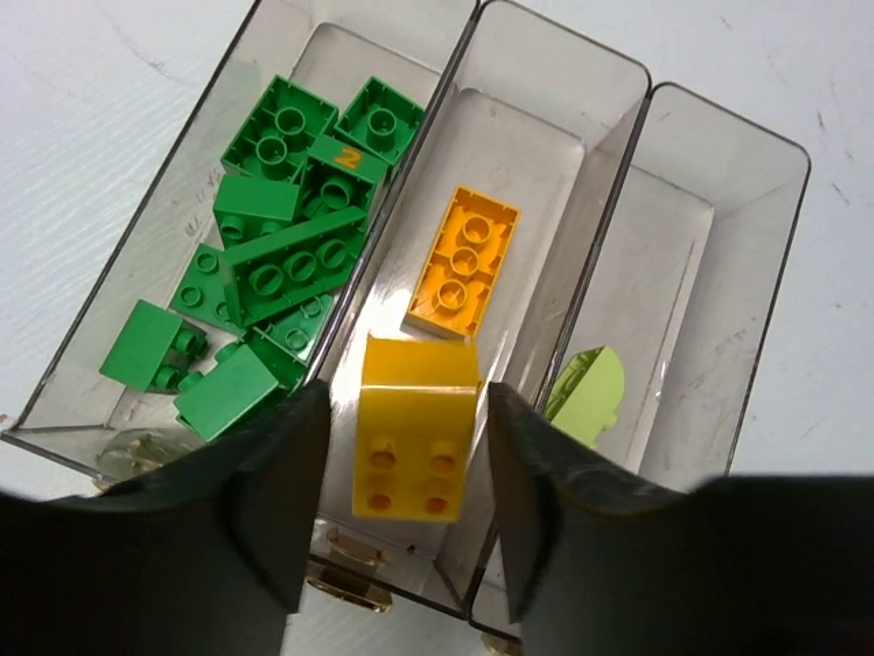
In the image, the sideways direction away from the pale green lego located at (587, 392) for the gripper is left.
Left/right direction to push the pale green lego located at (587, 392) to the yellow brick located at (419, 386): left.
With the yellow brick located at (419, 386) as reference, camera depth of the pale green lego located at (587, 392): farther.
